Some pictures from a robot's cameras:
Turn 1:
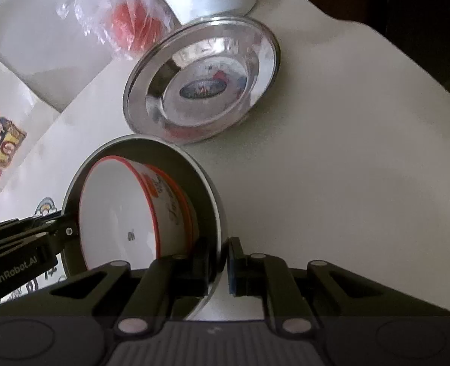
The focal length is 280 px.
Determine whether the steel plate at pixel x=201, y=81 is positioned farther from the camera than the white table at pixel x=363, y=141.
Yes
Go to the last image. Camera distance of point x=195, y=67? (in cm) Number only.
28.0
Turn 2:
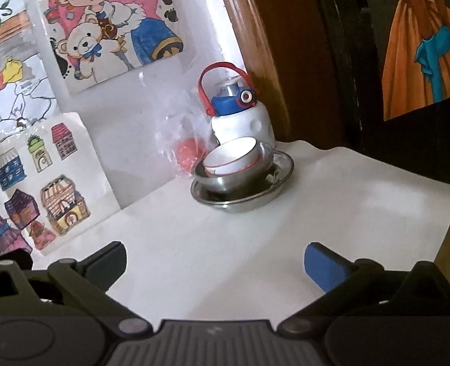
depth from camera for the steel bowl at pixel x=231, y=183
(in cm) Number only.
39.4
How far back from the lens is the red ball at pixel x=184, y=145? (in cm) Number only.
53.7
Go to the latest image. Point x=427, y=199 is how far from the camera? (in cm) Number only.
28.8
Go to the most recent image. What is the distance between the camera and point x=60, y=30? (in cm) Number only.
38.1
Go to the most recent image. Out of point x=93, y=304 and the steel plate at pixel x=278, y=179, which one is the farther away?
steel plate at pixel x=278, y=179
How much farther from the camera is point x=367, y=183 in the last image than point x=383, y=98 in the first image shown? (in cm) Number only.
15.5
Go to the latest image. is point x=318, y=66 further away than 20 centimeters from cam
Yes
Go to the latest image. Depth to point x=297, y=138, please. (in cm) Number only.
58.1
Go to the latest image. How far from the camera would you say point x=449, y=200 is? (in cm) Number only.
26.9
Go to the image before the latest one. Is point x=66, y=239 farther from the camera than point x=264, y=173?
No
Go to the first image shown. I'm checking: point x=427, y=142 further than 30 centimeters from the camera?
No
